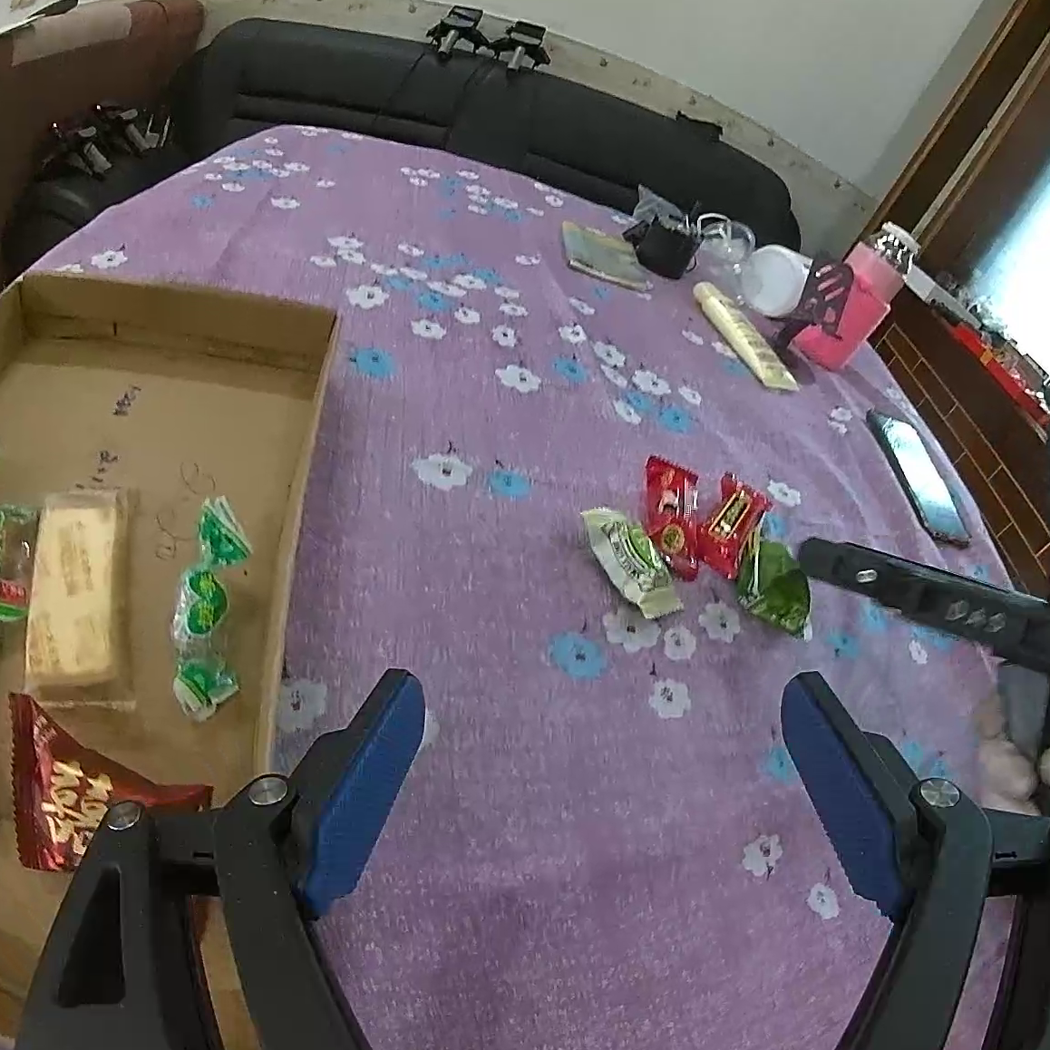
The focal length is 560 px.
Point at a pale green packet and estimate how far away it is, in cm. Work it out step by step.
Position in the image: (631, 553)
Endpoints: (595, 509), (666, 615)
Apparent span = √((666 − 595)² + (615 − 509)²) = 128 px
Real span ≈ 5.9 cm
Depth = focal length × real span / apparent span = 560 × 5.9 / 128 = 25.8 cm
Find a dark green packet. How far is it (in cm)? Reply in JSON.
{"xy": [775, 587], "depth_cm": 26.4}
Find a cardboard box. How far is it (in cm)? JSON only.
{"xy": [158, 328], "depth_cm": 19.5}
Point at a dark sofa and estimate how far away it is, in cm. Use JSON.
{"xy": [474, 120], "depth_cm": 108.1}
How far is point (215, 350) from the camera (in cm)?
21.4
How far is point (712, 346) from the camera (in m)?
0.468
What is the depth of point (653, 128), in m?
1.230
